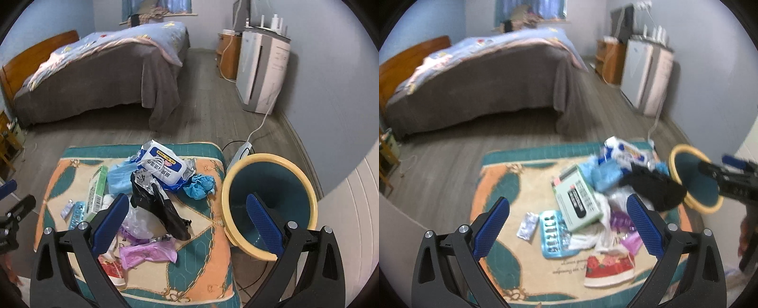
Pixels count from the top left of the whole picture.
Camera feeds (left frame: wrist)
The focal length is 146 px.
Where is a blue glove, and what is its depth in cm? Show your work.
Position in the image: (199, 186)
Edges: (194, 175), (204, 198)
Span in pixels = sqrt((204 - 194)^2 + (198 - 175)^2) = 25 px
Actual span: about 5.0 cm
Depth = focal length * actual span / span in pixels = 146 * 5.0 / 25 = 29.2 cm
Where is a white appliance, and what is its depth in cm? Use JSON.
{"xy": [263, 71], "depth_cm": 70.0}
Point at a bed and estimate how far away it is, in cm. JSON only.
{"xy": [95, 78], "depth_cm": 61.6}
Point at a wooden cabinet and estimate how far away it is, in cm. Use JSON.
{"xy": [228, 56], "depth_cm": 117.6}
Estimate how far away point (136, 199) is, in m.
0.193
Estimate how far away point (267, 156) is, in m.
0.335
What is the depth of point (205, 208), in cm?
27.7
